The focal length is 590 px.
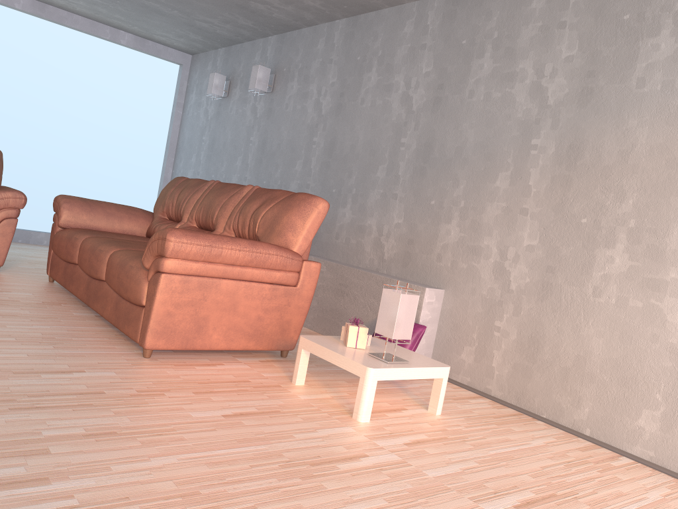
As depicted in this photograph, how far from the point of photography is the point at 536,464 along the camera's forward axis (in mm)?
2413

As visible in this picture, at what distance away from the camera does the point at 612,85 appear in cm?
300

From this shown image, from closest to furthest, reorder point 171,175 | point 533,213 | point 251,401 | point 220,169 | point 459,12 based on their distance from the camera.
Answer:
point 251,401 → point 533,213 → point 459,12 → point 220,169 → point 171,175

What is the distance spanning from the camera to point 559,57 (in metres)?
3.25

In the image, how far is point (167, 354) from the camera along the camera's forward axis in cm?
300

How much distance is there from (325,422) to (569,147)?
1941mm

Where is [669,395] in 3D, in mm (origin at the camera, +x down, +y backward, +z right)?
(634, -2635, 1484)

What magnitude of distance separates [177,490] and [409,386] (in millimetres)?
1833

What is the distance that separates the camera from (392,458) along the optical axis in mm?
2186

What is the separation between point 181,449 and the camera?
6.32 feet

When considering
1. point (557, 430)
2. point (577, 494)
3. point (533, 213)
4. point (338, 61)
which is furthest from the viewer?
point (338, 61)

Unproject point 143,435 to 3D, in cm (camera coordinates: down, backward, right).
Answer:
(61, -198, -66)

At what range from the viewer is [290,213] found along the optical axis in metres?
3.33

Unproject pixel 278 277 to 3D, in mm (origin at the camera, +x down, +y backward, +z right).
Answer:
(123, -3169, -327)

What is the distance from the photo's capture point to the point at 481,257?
3.50 metres

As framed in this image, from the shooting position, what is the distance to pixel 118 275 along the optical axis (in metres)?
3.13

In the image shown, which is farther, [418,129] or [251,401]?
[418,129]

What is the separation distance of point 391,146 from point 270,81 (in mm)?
1894

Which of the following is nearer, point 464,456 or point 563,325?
point 464,456

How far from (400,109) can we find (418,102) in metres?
0.17

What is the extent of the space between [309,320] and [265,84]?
238 cm

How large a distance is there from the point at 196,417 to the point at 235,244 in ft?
3.25

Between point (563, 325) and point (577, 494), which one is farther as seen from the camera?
point (563, 325)
